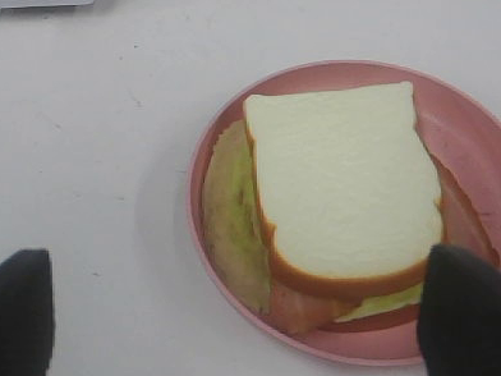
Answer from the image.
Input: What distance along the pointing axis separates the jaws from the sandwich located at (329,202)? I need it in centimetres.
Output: 21.0 cm
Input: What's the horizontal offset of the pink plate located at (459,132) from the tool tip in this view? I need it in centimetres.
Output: 15.4 cm right
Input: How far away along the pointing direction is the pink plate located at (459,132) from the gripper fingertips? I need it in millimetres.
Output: 292 mm
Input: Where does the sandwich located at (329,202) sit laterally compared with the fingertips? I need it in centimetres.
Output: 5.5 cm right
